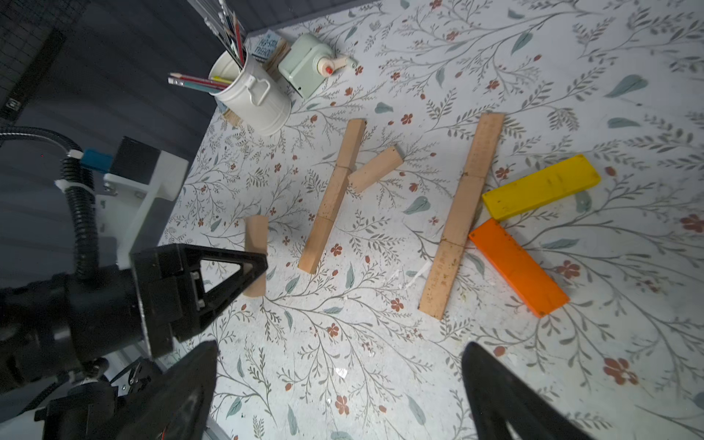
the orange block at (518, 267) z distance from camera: 23.4 cm
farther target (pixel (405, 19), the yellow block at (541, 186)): pixel (405, 19)
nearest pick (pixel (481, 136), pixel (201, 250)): pixel (201, 250)
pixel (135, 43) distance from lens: 52.5 cm
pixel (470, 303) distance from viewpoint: 25.5 cm
